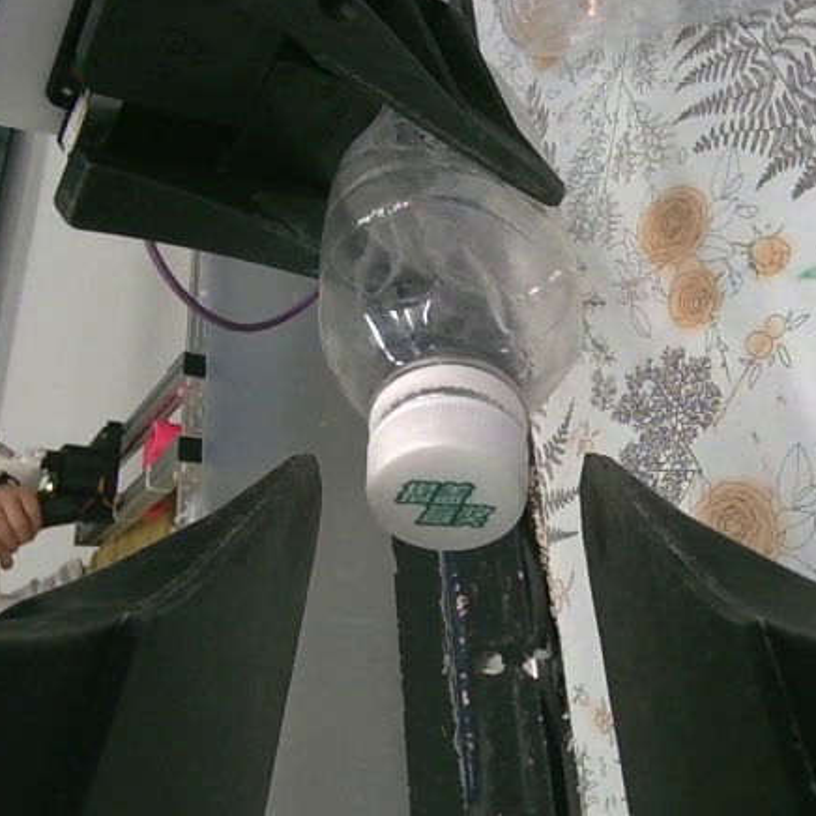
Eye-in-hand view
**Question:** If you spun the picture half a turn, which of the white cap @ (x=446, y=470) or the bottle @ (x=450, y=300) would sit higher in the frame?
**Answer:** the white cap

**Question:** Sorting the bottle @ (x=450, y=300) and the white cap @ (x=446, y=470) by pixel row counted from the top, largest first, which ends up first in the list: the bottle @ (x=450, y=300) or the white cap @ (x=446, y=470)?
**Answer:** the white cap

